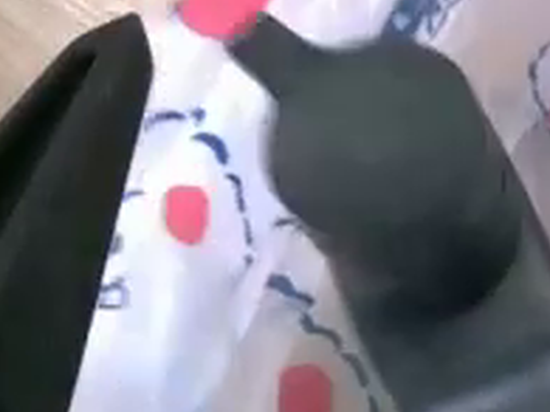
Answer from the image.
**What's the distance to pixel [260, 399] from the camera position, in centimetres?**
25.1

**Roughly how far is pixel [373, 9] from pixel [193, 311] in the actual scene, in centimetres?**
7.1

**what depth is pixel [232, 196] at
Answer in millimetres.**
180

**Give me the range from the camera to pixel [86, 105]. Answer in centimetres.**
10.5

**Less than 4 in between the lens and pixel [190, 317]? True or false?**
False.

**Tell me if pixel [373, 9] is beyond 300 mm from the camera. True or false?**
False.

